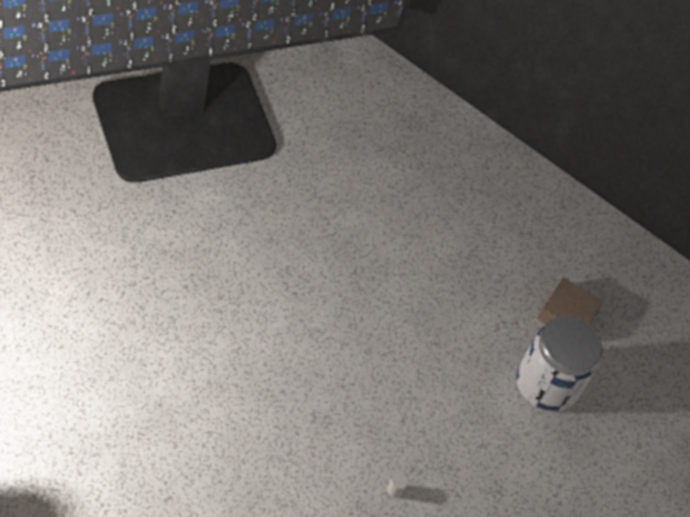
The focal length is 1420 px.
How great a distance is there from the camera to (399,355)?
5.773 feet

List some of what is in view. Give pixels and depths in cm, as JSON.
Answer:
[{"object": "box", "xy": [570, 303], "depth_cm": 181.6}, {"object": "jar", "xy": [559, 363], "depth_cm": 166.8}]

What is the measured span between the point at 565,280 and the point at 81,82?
69.9 cm

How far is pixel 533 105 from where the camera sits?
1926 millimetres

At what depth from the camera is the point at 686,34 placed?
168.2 cm

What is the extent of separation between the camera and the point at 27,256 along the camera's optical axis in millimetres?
1746

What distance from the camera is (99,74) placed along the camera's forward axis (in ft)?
5.751

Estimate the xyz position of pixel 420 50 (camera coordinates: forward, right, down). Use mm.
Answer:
(2002, 107, -296)

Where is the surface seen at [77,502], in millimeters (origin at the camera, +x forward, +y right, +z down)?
(1584, -297, 271)

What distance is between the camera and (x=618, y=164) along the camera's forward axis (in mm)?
1892

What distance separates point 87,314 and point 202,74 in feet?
1.158

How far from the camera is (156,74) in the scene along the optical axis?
75.83 inches

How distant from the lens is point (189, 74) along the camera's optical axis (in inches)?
71.99
